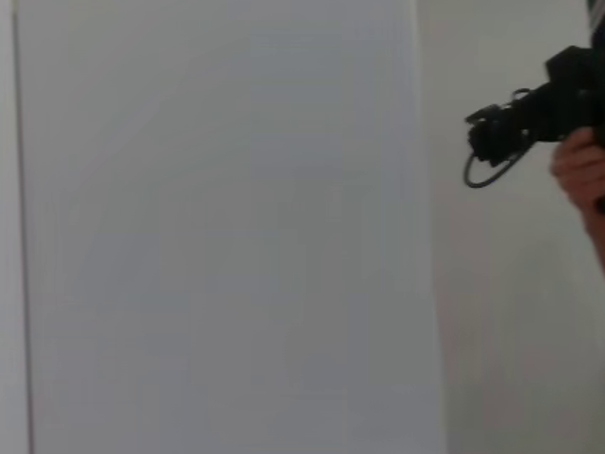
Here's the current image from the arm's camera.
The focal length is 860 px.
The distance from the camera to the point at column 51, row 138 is 82.5 centimetres.
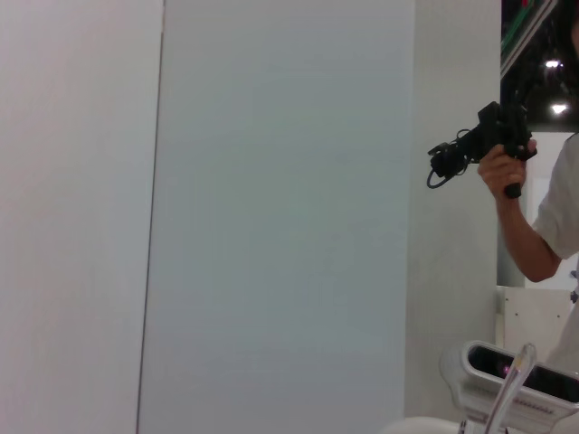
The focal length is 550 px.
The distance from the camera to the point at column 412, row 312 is 175.8 centimetres.
